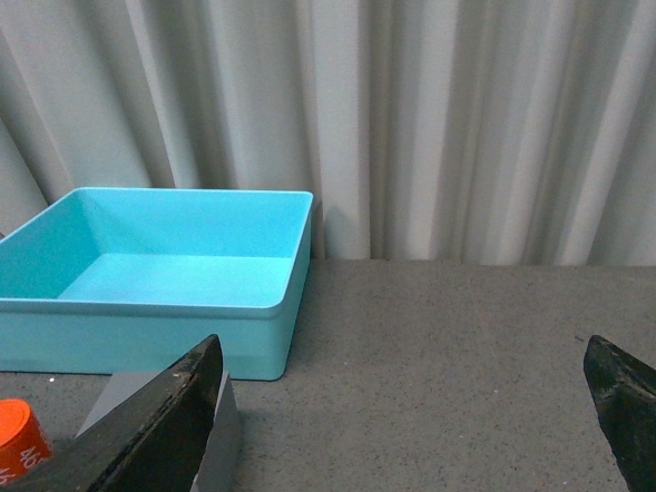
Input: Give the two-axis move, ignoring depth, that centers the gripper on the cylinder at (x=20, y=436). A rough figure will do. Tell me briefly.
Output: 232 millimetres left and 185 millimetres down, then it's aligned.
Input: Determine the axial distance between the fingertips and the cylinder at (x=20, y=436). A rough figure will do. Tell me briefly.
Output: Close to 112 millimetres.
